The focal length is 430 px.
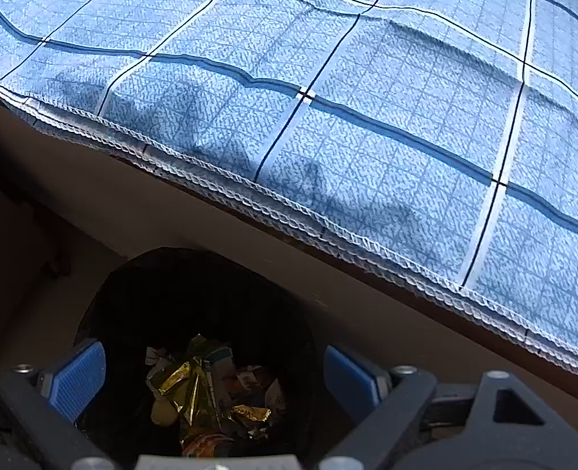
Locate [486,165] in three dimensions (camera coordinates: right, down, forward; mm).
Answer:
(103, -36, 201)

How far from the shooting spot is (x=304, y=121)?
212mm

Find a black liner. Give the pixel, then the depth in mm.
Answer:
[195, 280], 509 mm

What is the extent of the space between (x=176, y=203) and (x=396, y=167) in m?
0.26

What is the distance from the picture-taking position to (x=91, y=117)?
229 millimetres

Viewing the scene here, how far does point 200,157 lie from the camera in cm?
21.1

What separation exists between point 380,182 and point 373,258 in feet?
0.12

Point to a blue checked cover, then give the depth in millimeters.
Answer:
(366, 80), 224 millimeters

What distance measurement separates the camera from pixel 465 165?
0.20m

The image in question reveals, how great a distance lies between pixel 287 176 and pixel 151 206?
301 mm

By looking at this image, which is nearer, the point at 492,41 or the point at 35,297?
the point at 492,41

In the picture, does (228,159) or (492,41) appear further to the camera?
(492,41)

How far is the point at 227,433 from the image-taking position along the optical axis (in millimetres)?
489

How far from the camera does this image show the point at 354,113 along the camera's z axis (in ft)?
0.70

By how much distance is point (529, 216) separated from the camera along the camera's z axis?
0.19 metres

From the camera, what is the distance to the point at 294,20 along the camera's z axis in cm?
24.8

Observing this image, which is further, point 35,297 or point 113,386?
point 35,297

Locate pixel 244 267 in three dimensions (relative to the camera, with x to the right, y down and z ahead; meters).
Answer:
(-0.048, 0.035, 0.462)

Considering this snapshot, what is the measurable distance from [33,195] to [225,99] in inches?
32.53
